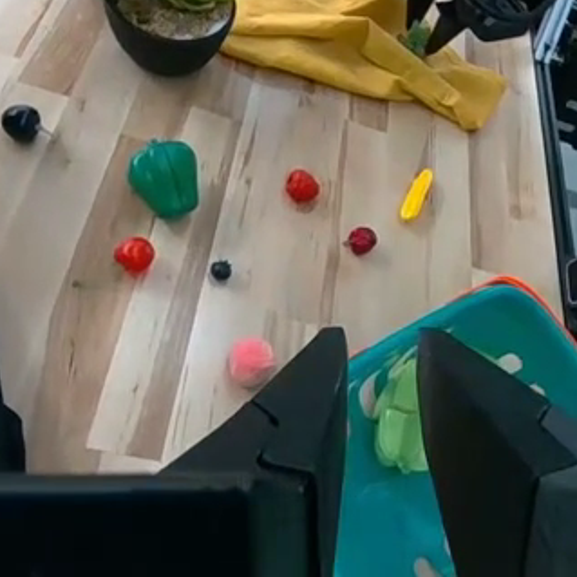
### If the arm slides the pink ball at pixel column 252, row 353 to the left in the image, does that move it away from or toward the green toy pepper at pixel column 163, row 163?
Toward.

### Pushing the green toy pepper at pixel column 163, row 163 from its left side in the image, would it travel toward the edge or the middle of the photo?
The middle.

